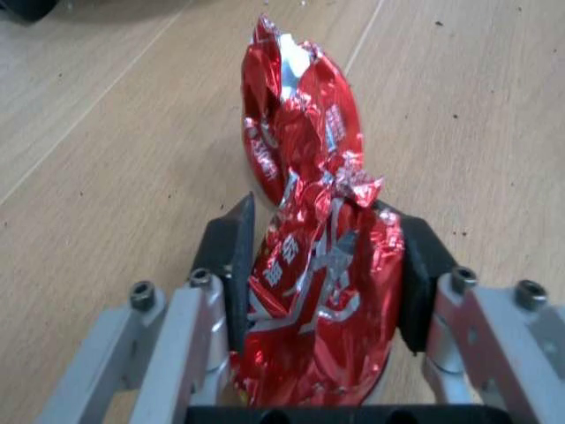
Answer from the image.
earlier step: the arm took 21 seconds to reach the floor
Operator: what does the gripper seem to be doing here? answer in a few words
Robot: picking up a crumpled wrapper
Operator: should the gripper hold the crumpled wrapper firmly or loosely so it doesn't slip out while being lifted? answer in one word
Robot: firmly
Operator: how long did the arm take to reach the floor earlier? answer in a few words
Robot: 21 seconds
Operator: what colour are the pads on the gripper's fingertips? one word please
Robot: black
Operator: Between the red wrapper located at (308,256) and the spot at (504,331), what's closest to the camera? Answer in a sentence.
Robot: The spot at (504,331) is closer.
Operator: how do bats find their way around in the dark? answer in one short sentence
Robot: most bats use echolocation, listening for echoes of their own calls.
